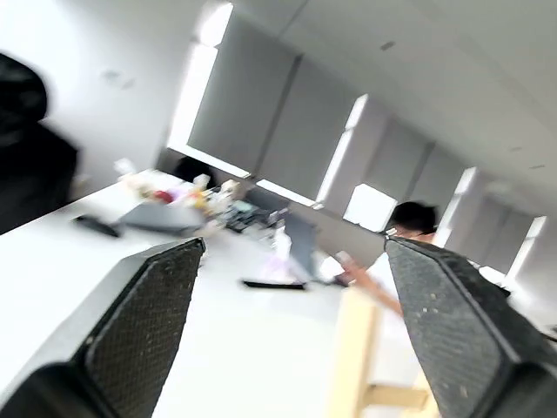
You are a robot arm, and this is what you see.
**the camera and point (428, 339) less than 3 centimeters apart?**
No.

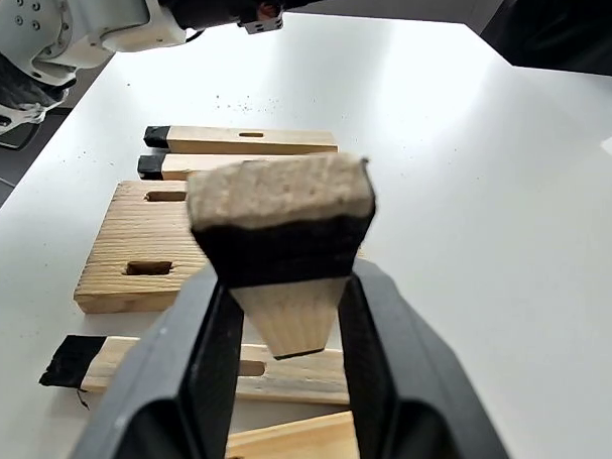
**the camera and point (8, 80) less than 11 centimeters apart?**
No.

